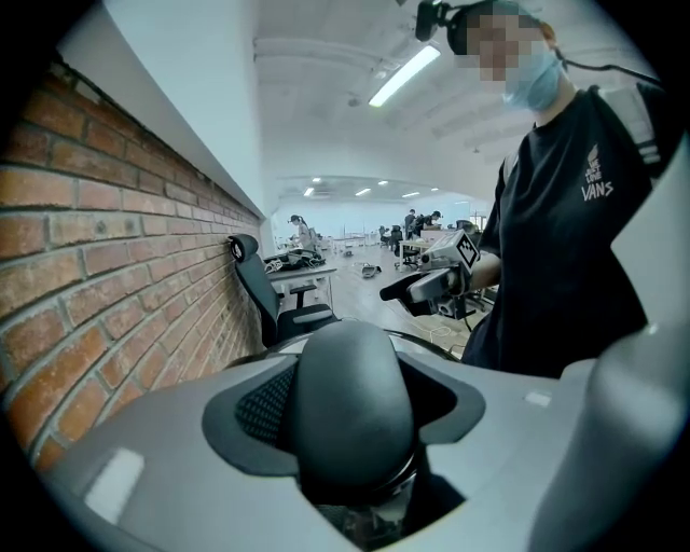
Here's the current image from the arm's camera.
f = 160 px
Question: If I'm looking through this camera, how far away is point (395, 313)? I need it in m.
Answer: 2.13 meters

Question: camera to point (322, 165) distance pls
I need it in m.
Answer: 2.42 meters

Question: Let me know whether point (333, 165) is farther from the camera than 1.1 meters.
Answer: yes

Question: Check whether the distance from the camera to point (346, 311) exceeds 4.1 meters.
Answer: no

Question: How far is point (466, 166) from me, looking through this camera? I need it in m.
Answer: 3.00 meters

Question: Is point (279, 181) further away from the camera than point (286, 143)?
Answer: yes

